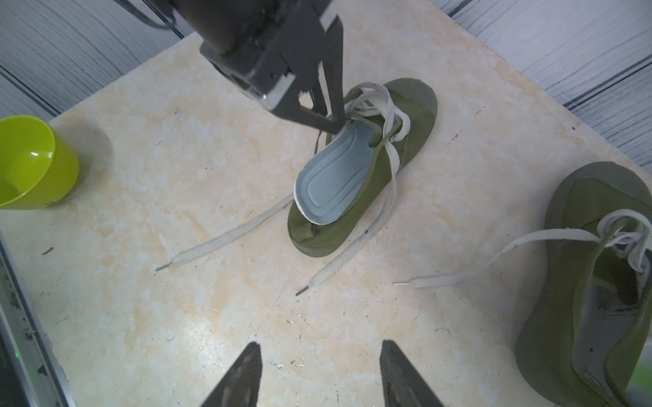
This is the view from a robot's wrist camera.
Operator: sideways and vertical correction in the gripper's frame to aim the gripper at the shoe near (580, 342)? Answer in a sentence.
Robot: In the end effector's frame, pointing the fingers straight at the shoe near (580, 342) calls for a shift of 248 millimeters to the right and 113 millimeters down.
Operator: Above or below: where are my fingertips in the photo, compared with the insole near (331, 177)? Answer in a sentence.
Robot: The fingertips appear below the insole near (331, 177) in the photo.
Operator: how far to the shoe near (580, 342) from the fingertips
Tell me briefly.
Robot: 285 millimeters, roughly.
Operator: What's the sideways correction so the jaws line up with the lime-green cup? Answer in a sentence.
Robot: It comes to 328 millimeters to the left.
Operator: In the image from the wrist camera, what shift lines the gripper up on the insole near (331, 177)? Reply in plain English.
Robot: Needs 7 millimeters to the right and 18 millimeters up to point at the insole near (331, 177).
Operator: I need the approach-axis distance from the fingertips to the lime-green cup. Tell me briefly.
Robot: Approx. 209 millimeters.
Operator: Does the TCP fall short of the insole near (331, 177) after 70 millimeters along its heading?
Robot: yes
